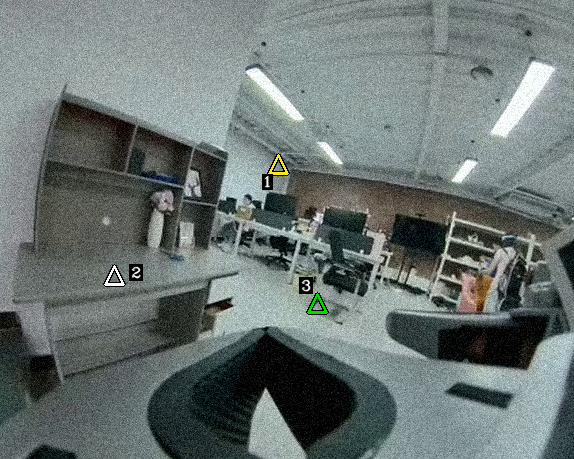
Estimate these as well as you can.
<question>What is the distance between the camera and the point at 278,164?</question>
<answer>~17.5 ft.</answer>
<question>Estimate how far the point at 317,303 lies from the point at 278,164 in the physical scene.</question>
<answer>~12.7 ft.</answer>
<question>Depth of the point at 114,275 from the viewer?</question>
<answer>~1.7 ft.</answer>
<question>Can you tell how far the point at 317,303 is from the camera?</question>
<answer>~8.6 ft.</answer>
